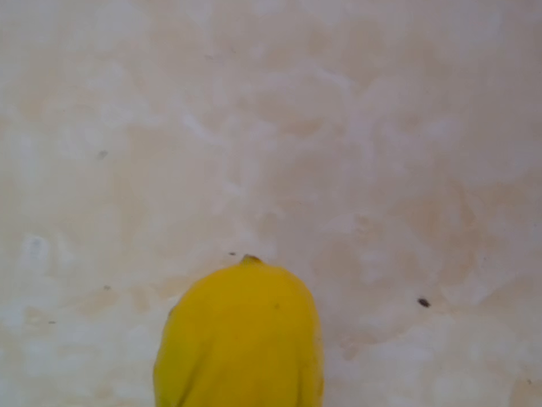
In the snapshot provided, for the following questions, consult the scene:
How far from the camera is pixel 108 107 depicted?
171 millimetres

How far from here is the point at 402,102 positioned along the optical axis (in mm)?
185

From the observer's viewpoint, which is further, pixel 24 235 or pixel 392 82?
pixel 392 82

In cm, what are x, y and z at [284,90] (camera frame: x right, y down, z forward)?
(0.5, -4.8, 18.0)

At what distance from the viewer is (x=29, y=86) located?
0.168 meters

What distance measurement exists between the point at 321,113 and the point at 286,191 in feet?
0.122

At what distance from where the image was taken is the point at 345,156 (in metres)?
0.179

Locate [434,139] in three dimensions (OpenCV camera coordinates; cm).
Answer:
(7.3, -2.7, 18.4)

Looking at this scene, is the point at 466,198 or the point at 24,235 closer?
the point at 24,235

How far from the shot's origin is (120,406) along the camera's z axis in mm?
155

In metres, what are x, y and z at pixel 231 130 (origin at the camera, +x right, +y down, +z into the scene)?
(-0.019, -0.031, 0.175)

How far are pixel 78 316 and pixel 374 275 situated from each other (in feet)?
0.430

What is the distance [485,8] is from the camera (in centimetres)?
19.4

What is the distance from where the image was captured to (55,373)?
0.154m

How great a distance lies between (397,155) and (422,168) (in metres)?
0.013

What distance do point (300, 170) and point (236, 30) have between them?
0.068 meters

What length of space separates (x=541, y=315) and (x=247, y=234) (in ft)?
0.440

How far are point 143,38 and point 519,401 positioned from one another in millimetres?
225

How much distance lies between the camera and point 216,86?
0.581 feet

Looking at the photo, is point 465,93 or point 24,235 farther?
point 465,93

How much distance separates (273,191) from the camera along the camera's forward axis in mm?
174
